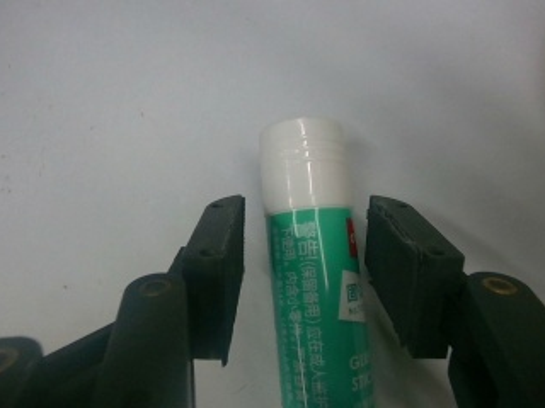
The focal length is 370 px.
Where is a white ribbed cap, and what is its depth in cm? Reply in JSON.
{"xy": [305, 177], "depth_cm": 9.8}
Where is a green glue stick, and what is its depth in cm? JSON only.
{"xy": [322, 345], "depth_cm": 9.0}
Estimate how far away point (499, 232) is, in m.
0.108
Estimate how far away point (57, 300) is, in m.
0.139
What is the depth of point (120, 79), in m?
0.145
